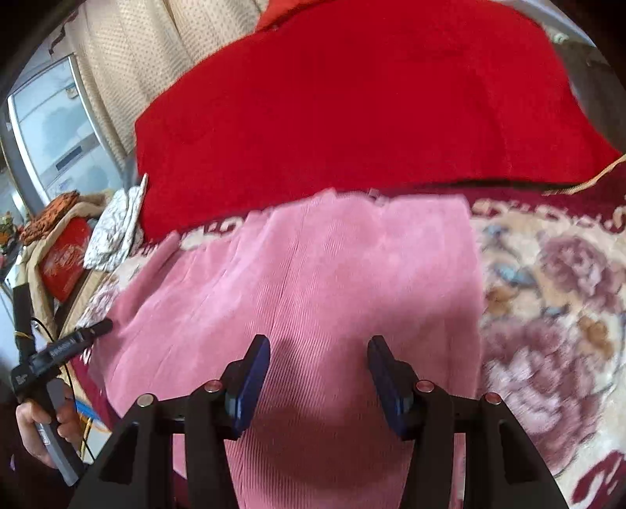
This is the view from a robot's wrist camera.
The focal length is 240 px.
[request] What is the distance between the camera and the spot at pixel (163, 328)?
1: 322 mm
2: 114 mm
3: 68 mm
4: 192 mm
[reply] 4
[request] What is the distance between the camera and the spot at pixel (301, 179)?
1: 190 mm
2: 284 mm
3: 425 mm
4: 637 mm
[reply] 3
[request] What is the distance between the camera and the garment at (332, 274)?
1: 343 mm
2: 173 mm
3: 1348 mm
4: 680 mm
[reply] 2
